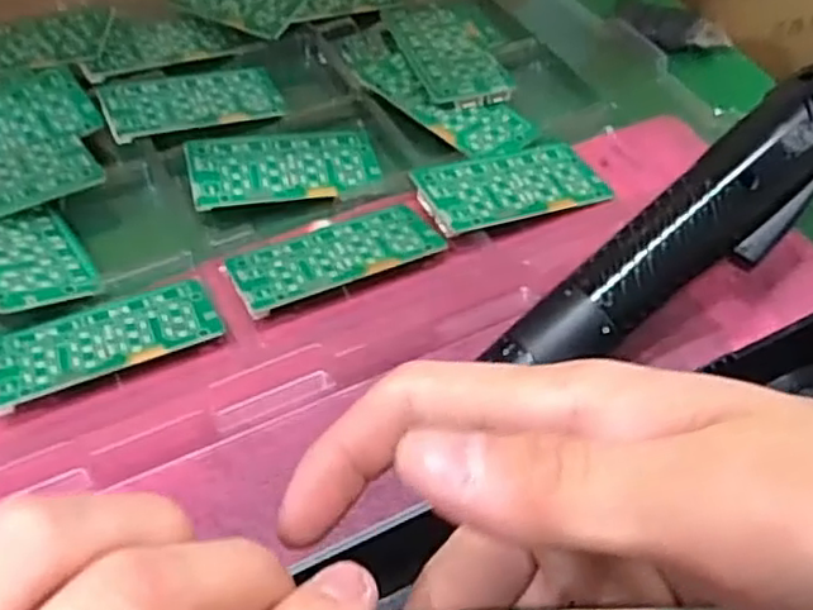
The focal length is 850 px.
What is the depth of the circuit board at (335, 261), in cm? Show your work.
Opposite edges: (236, 290), (427, 220)
True span ≈ 9.3 cm
Apparent span = sqrt((427 - 236)^2 + (290 - 220)^2) = 203 px
Depth = focal length * true span / apparent span = 850 * 9.3 / 203 = 38.9 cm
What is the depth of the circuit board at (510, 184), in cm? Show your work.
Opposite edges: (423, 205), (595, 171)
True span ≈ 8.7 cm
Apparent span = sqrt((595 - 423)^2 + (205 - 171)^2) = 175 px
Depth = focal length * true span / apparent span = 850 * 8.7 / 175 = 42.3 cm
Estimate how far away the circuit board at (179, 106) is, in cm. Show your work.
Opposite edges: (104, 117), (276, 86)
True span ≈ 9.6 cm
Apparent span = sqrt((276 - 104)^2 + (117 - 86)^2) = 175 px
Depth = focal length * true span / apparent span = 850 * 9.6 / 175 = 46.6 cm
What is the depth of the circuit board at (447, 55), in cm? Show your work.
Opposite edges: (382, 12), (509, 96)
True span ≈ 8.6 cm
Apparent span = sqrt((509 - 382)^2 + (96 - 12)^2) = 152 px
Depth = focal length * true span / apparent span = 850 * 8.6 / 152 = 48.1 cm
